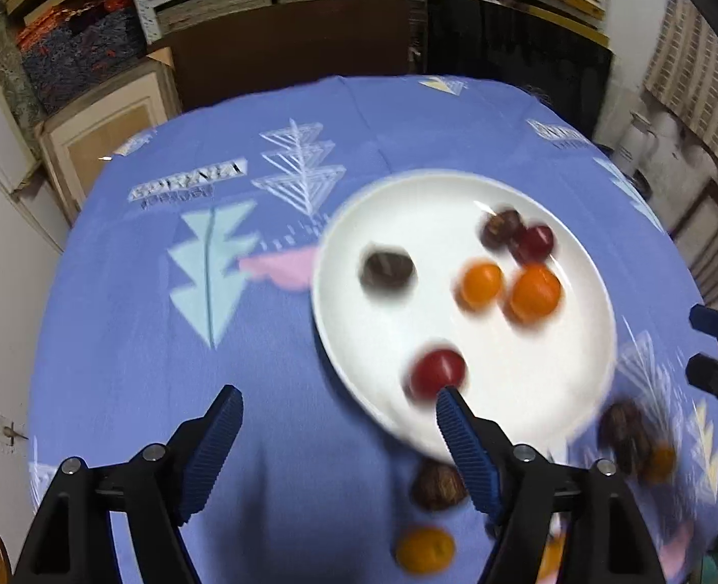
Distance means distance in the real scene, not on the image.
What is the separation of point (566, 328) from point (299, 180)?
1.011 ft

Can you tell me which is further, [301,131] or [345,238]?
[301,131]

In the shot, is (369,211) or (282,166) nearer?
(369,211)

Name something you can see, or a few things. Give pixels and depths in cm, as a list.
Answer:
- white plate [521,383]: 20.5 cm

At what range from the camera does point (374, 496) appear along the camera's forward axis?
17.1 cm

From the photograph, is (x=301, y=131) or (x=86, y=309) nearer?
(x=86, y=309)

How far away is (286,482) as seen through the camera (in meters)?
0.174

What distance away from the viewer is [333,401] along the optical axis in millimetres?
205

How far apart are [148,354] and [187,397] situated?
2.30 inches

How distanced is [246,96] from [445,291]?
510mm

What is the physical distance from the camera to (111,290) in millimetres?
251

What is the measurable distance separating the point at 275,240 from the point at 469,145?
0.951ft

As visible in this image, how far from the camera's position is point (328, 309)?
208 millimetres

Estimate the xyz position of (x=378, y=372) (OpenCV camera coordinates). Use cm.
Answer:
(1.4, 5.4, 20.6)

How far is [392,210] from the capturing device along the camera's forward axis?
0.901 ft

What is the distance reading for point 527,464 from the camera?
6.5 cm

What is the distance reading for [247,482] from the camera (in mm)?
172

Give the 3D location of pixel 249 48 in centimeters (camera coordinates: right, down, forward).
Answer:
(-33.9, -80.8, 74.9)
